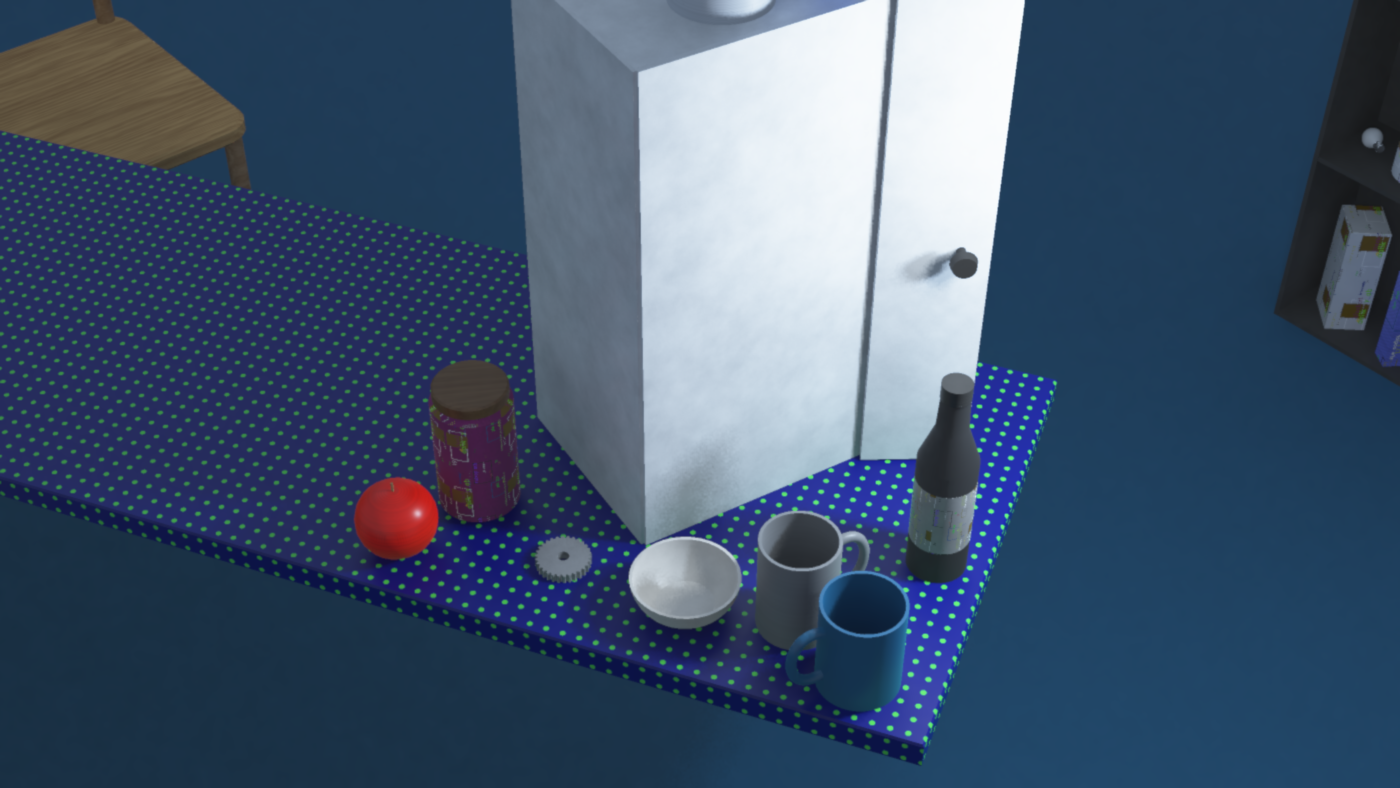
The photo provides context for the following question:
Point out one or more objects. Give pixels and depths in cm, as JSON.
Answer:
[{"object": "mug", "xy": [795, 588], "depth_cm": 178.0}, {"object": "bottle", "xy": [944, 488], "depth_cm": 181.9}]

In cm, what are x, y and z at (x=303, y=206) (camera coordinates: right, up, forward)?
(-48.0, 22.7, 236.7)

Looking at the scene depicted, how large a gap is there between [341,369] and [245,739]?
0.703 meters

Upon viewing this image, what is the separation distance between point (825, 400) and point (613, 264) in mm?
312

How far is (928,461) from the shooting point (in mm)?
1815

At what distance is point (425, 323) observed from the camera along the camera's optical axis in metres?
2.199

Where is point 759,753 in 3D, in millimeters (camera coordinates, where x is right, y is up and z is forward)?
(79, -476, 2588)

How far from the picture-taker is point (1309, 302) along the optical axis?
3.311 meters

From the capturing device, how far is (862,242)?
184.9cm

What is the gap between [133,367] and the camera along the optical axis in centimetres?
213.8

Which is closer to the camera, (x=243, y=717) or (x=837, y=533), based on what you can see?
(x=837, y=533)

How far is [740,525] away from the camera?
1.960 meters

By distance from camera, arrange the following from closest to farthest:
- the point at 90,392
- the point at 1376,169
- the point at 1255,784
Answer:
1. the point at 90,392
2. the point at 1255,784
3. the point at 1376,169

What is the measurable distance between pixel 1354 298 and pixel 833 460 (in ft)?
5.026

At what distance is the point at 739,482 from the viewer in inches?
77.17

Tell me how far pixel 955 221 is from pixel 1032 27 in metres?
2.293

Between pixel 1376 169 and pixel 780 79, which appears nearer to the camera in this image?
pixel 780 79

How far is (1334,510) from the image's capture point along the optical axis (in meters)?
2.943
